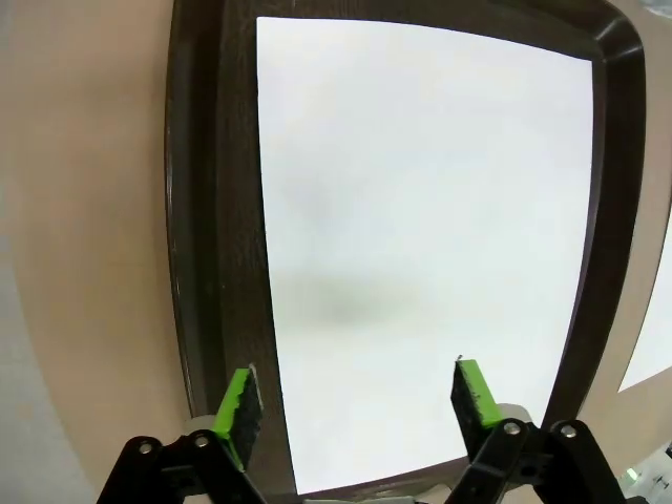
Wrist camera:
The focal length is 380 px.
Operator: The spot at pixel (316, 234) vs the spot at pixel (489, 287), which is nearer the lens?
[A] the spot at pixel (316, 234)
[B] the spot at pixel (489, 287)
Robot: [A] the spot at pixel (316, 234)
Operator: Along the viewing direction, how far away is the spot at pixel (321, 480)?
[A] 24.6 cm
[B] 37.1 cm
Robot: [A] 24.6 cm
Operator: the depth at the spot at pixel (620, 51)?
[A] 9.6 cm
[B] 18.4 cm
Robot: [B] 18.4 cm
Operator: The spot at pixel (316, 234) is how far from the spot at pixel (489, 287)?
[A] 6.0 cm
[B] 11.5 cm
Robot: [B] 11.5 cm
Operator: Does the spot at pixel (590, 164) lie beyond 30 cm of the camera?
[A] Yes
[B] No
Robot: [B] No
